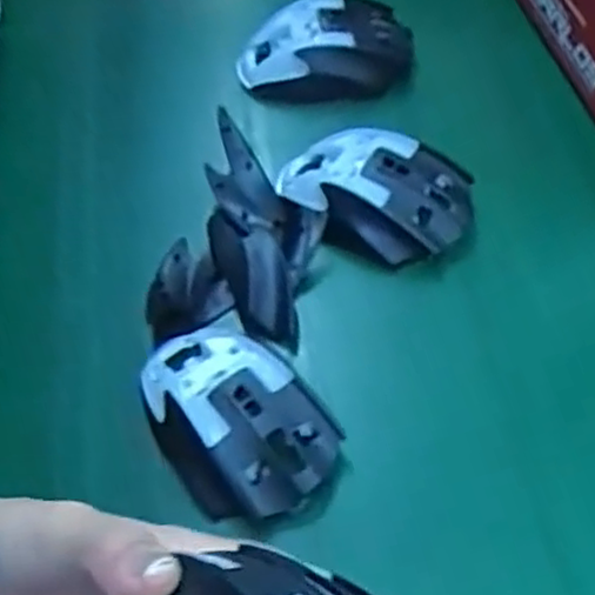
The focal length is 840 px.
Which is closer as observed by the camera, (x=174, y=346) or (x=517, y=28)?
(x=174, y=346)

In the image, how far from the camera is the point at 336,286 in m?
0.51

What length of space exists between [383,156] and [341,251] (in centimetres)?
5.9

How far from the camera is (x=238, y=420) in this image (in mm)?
393

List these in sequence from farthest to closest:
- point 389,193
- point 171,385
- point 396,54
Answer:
1. point 396,54
2. point 389,193
3. point 171,385

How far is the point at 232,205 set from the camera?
1.669 feet

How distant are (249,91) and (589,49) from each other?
221 millimetres

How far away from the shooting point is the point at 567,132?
0.55m

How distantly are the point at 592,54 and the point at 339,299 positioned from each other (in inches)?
8.60

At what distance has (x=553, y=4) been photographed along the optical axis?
548mm

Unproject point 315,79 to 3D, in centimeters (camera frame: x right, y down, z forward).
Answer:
(1.2, -14.3, 55.9)

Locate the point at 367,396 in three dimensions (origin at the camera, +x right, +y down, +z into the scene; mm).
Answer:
(46, 65, 552)

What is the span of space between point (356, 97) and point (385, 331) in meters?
0.16

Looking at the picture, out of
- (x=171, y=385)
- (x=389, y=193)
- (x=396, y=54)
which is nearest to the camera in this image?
(x=171, y=385)

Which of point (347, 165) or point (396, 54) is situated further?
point (396, 54)

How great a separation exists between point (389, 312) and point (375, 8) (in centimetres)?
20.9

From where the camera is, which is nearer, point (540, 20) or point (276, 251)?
point (276, 251)

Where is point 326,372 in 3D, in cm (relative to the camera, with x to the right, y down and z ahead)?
(1.8, 4.6, 51.7)

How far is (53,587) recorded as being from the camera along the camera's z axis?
0.914 feet

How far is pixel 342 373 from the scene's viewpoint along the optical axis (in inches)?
20.94

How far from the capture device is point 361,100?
0.57 metres

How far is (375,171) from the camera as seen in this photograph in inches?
18.60

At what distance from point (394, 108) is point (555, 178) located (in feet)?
0.39
